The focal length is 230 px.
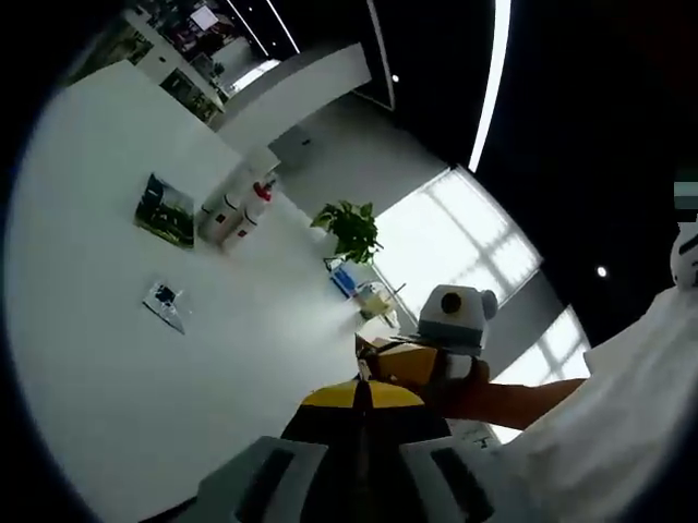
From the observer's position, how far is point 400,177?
270.8 centimetres

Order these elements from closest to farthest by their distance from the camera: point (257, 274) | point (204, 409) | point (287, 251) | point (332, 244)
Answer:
1. point (204, 409)
2. point (257, 274)
3. point (287, 251)
4. point (332, 244)

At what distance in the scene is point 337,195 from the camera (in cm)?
279.9

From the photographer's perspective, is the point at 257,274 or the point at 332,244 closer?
the point at 257,274

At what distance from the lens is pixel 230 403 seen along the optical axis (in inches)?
7.22

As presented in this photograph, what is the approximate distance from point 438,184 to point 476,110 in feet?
3.64

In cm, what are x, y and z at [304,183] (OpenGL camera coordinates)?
(-74.4, 125.3, -289.1)

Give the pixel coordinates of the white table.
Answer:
(98,360)

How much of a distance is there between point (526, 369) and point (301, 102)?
4.24 metres

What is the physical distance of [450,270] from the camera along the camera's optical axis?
2460 mm

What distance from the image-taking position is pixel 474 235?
246.1 centimetres

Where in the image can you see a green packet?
[165, 210]

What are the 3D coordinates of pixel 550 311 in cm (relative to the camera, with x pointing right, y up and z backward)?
(238.5, -44.0, -213.1)

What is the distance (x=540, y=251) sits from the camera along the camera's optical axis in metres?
2.22

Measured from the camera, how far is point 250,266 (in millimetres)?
426

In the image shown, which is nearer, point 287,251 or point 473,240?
point 287,251

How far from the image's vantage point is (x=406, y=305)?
249.6cm

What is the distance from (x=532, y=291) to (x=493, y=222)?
3.219 feet

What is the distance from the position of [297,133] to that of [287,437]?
3885mm
